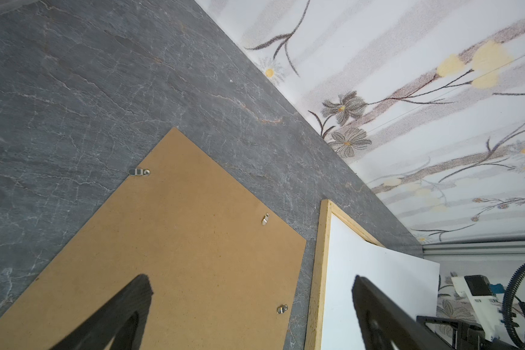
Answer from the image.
**Question:** How far should I advance the hand so its fingertips are level with the board located at (178, 228)? Round it.
**Answer:** About 14 cm along the axis.

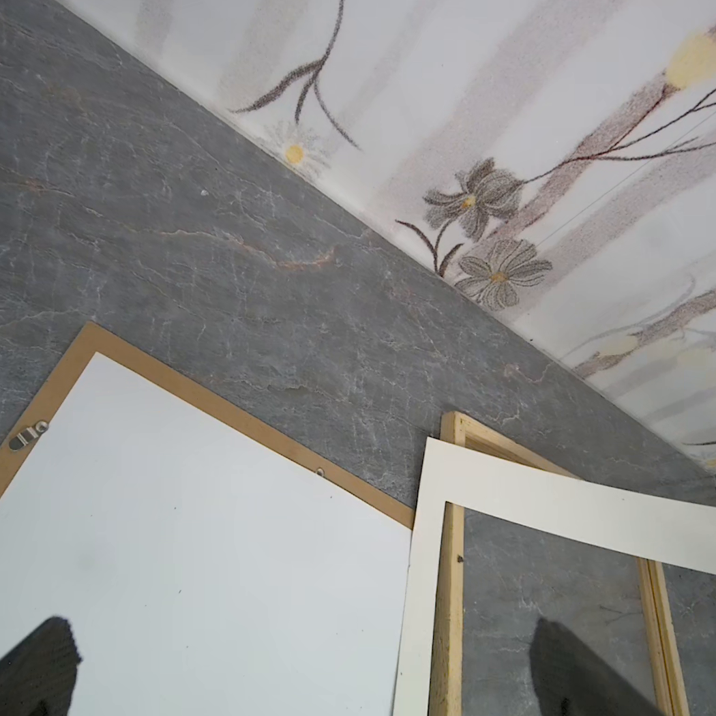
**Question:** How far should I advance the hand so its fingertips are level with the white mat board located at (220, 573)? Round it.
**Answer:** About 15 cm along the axis.

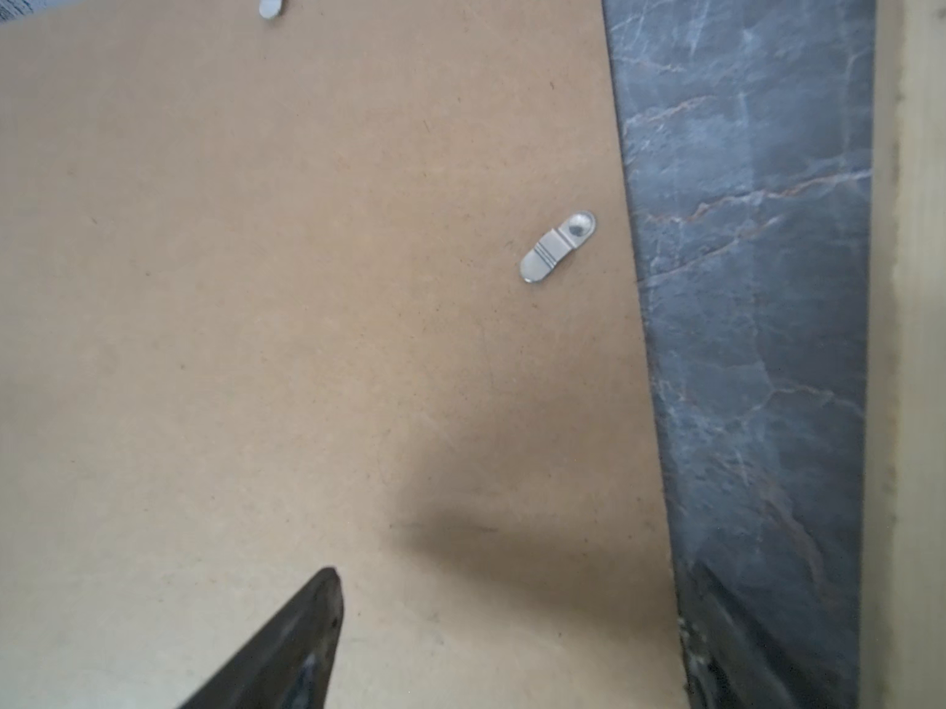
**Question:** How far should I advance the hand so its fingertips are level with the small metal clip located at (570, 234)? Round it.
**Answer:** About 5 cm along the axis.

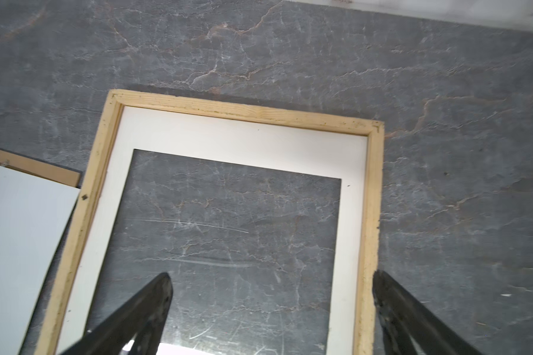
**Question:** How far should I advance the hand so its fingertips are level with the white windowed mat board located at (329, 154)? Round it.
**Answer:** About 16 cm along the axis.

